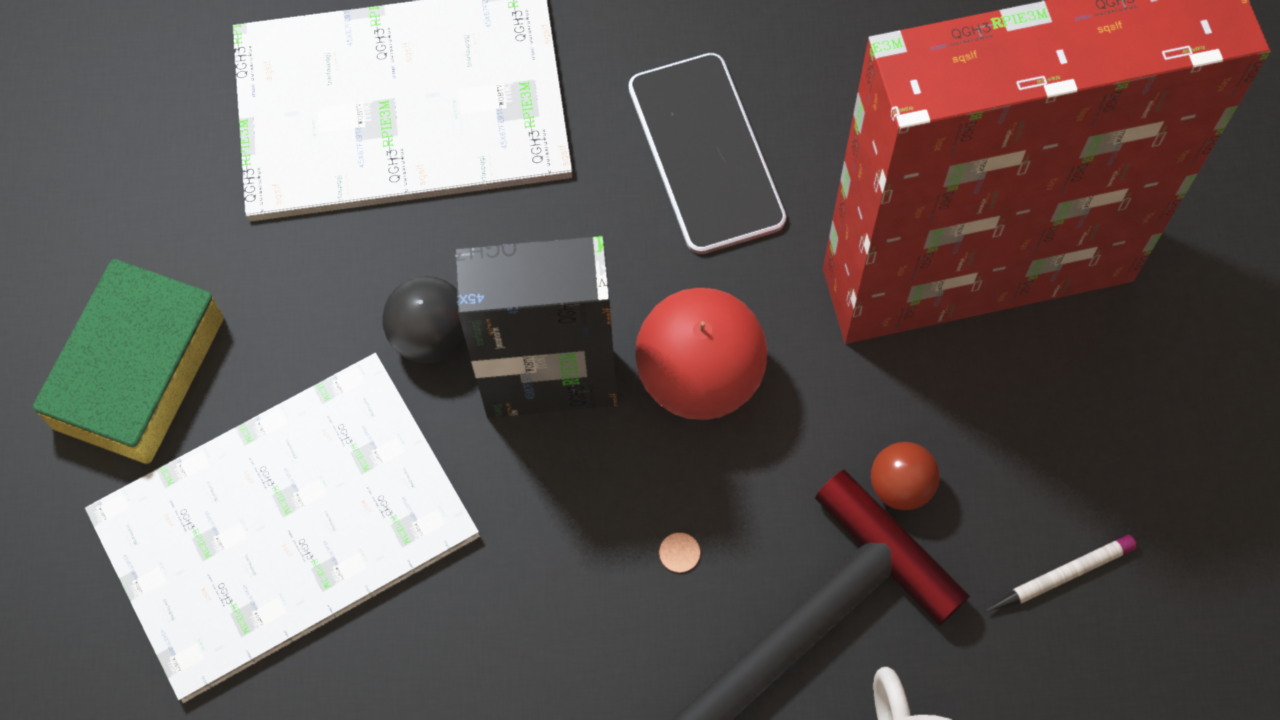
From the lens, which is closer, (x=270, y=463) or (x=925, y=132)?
(x=925, y=132)

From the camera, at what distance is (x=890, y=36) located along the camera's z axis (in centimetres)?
90.9

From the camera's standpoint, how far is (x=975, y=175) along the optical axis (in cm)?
96.1

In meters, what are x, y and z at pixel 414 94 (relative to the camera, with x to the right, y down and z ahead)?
(-0.158, -0.186, 1.220)

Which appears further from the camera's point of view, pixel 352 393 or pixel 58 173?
pixel 58 173

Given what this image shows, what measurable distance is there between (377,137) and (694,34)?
0.238 m

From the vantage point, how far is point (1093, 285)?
3.801 ft

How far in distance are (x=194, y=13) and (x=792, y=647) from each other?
2.059 ft

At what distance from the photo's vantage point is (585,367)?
1.073 m

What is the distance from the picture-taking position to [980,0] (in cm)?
125.4

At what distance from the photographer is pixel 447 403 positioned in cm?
114.3

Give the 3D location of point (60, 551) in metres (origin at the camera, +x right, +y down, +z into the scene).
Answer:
(-0.369, 0.122, 1.109)

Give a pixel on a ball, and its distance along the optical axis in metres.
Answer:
(423, 320), 1.106 metres

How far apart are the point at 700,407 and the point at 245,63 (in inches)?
16.62

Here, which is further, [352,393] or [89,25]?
[89,25]

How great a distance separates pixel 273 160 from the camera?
3.942 feet

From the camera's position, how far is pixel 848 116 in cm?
122.0

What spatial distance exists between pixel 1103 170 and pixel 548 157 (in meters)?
0.388
